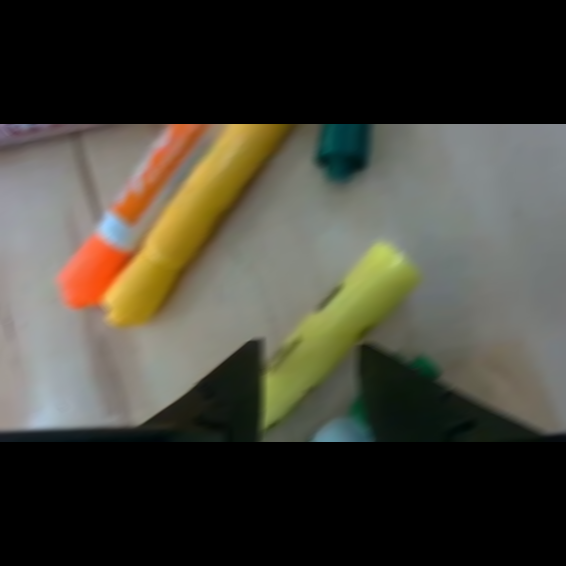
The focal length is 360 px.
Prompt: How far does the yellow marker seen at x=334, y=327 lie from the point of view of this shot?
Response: 11.3 centimeters

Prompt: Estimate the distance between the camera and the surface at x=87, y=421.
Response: 14.0 centimeters

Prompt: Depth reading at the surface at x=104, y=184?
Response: 14.9 centimeters

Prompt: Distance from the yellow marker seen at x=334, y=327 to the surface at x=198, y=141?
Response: 7.9 centimeters

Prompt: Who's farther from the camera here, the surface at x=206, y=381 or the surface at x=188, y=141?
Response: the surface at x=188, y=141

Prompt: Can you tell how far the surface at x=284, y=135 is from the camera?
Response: 13.6 centimeters

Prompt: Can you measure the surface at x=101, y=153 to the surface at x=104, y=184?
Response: 1.4 centimeters

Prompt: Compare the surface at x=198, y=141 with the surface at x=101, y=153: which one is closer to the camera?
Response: the surface at x=198, y=141

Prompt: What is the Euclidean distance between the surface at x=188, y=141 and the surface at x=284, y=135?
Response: 3.6 centimeters

